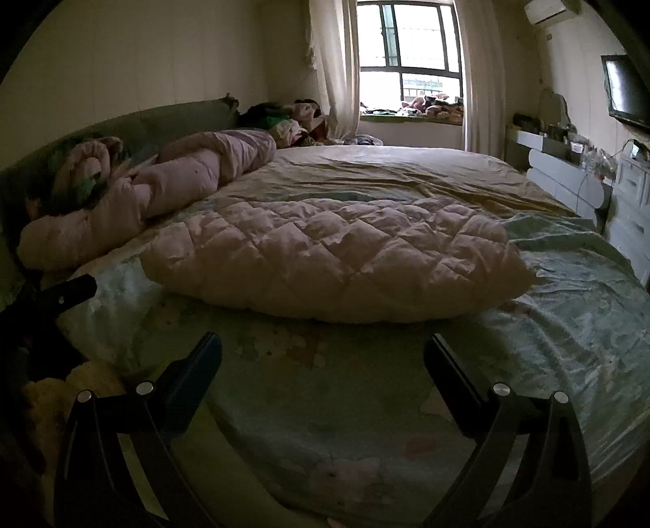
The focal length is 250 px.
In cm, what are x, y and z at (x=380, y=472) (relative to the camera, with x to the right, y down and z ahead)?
(4.5, 16.6, 14.5)

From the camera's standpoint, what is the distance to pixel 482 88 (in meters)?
1.718

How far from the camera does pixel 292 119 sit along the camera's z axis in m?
2.015

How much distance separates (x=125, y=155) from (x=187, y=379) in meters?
1.258

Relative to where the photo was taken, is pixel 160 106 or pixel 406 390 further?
pixel 160 106

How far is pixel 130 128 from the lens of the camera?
1.017 metres

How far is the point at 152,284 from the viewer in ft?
1.419

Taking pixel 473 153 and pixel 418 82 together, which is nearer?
pixel 473 153

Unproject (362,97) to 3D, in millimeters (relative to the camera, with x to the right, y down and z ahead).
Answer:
(528, -2269, 2766)

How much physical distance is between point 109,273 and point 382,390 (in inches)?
27.61

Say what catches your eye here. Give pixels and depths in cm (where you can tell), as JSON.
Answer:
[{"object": "rolled pink duvet", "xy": [162, 191], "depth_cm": 77.3}, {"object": "pale green bedspread", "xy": [568, 325]}, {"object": "window", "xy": [410, 65]}, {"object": "pale pink quilted padded garment", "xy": [337, 260], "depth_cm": 29.4}, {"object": "green headboard", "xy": [162, 126], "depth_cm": 124.6}, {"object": "yellow sheet", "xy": [386, 174], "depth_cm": 91.3}]

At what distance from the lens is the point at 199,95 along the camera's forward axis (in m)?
1.651

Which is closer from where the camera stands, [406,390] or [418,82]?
[406,390]

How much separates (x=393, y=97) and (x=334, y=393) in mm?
3594

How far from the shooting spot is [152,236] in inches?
27.02

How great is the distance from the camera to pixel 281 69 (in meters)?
2.332

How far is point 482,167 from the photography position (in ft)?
3.308

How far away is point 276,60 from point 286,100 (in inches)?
23.73
